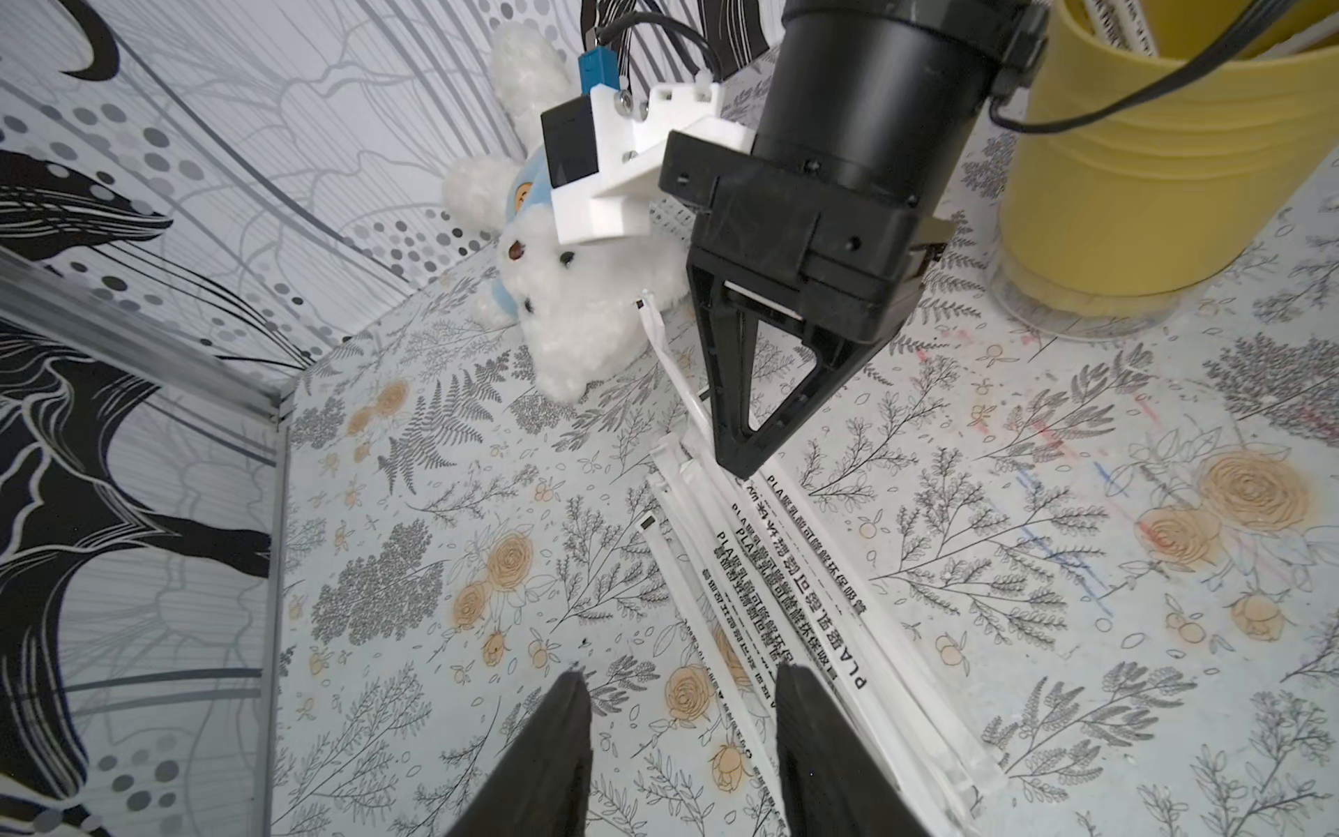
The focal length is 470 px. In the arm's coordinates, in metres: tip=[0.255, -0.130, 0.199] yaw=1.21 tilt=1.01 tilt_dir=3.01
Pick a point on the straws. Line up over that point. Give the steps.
Straws: pixel (782, 602)
Spot straight below the gripper: (798, 694)
Offset right in the picture ≈ -0.002 m
Offset up in the picture ≈ 0.043 m
Picture right, in the arm's axes = (cos(yaw), sin(yaw)) = (cos(1.21), sin(1.21)) = (0.353, 0.936)
Picture up, in the arm's axes = (-sin(yaw), cos(yaw)) = (-0.936, 0.353)
Move = offset right * picture right + offset up * picture up = -0.002 * (0.353, 0.936) + 0.043 * (-0.936, 0.353) = (-0.041, 0.013) m
New position = tip + move = (0.255, -0.130) + (-0.041, 0.013) = (0.214, -0.117) m
Length of the move = sqrt((-0.041)^2 + 0.013^2) = 0.043 m
Lined up before the move (within 0.02 m)? 0.043 >= 0.02, so no
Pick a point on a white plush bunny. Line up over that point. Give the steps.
White plush bunny: pixel (571, 312)
Spot straight below the gripper: (798, 694)
Offset right in the picture ≈ -0.115 m
Offset up in the picture ≈ 0.214 m
Picture right, in the arm's axes = (cos(yaw), sin(yaw)) = (cos(1.21), sin(1.21)) = (0.353, 0.936)
Picture up, in the arm's axes = (-sin(yaw), cos(yaw)) = (-0.936, 0.353)
Move = offset right * picture right + offset up * picture up = -0.115 * (0.353, 0.936) + 0.214 * (-0.936, 0.353) = (-0.241, -0.032) m
New position = tip + move = (0.255, -0.130) + (-0.241, -0.032) = (0.014, -0.162) m
Length of the move = sqrt((-0.241)^2 + (-0.032)^2) = 0.243 m
Lined up before the move (within 0.02 m)? 0.243 >= 0.02, so no
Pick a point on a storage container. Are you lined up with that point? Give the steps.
Storage container: pixel (1131, 181)
Spot straight below the gripper: (798, 694)
Offset right in the picture ≈ 0.171 m
Offset up in the picture ≈ 0.175 m
Picture right, in the arm's axes = (cos(yaw), sin(yaw)) = (cos(1.21), sin(1.21)) = (0.353, 0.936)
Picture up, in the arm's axes = (-sin(yaw), cos(yaw)) = (-0.936, 0.353)
Move = offset right * picture right + offset up * picture up = 0.171 * (0.353, 0.936) + 0.175 * (-0.936, 0.353) = (-0.103, 0.222) m
New position = tip + move = (0.255, -0.130) + (-0.103, 0.222) = (0.152, 0.092) m
Length of the move = sqrt((-0.103)^2 + 0.222^2) = 0.245 m
Lined up (within 0.02 m)? 0.245 >= 0.02, so no
